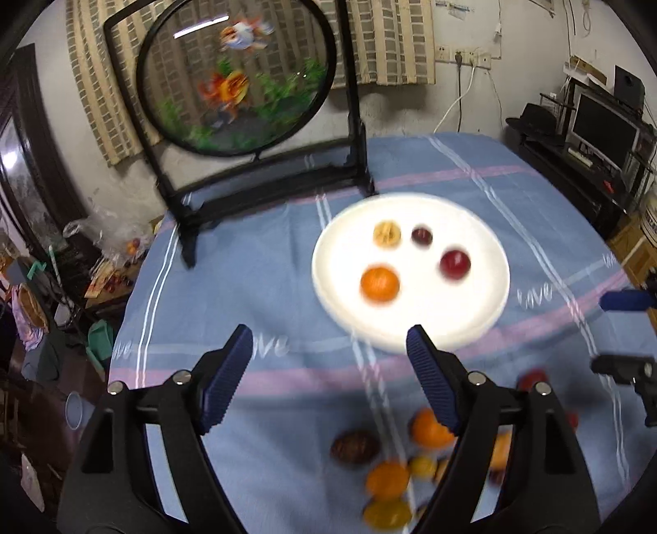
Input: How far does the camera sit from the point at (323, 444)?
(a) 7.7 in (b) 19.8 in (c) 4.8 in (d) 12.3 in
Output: a
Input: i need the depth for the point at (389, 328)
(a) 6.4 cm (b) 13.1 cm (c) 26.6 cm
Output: c
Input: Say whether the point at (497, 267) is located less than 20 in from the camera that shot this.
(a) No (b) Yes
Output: b
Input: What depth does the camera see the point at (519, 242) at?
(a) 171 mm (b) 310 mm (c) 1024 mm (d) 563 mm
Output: b
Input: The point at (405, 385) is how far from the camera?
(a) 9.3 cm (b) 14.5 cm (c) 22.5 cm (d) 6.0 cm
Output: c
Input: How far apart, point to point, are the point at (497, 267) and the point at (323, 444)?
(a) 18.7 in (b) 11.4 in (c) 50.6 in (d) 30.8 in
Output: b
